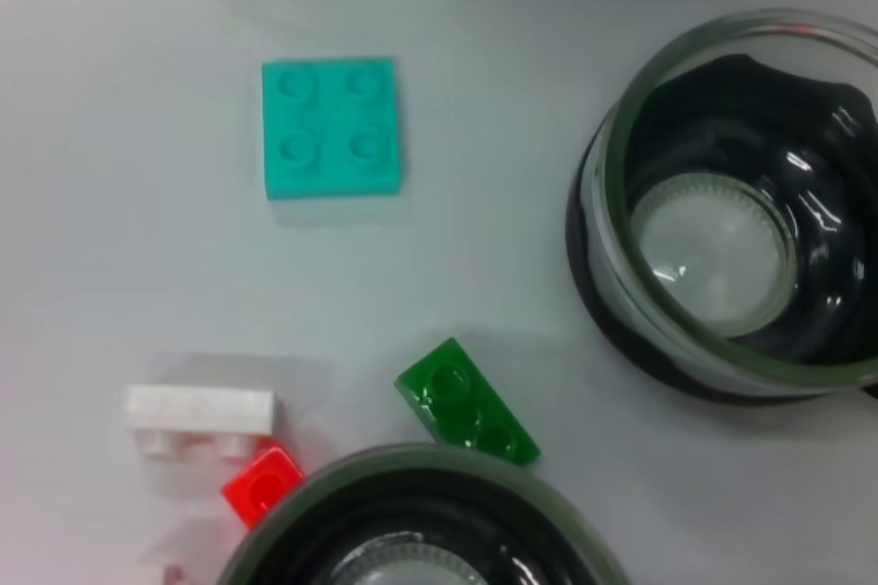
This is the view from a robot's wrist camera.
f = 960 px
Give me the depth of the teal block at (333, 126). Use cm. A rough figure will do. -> Roughly 23 centimeters from the viewpoint.
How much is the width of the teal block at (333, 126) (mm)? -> I'd put it at 32 millimeters.
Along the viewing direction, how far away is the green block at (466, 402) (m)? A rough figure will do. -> Estimated at 0.21 meters.
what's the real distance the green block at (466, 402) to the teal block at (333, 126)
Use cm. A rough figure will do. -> Around 7 centimeters.
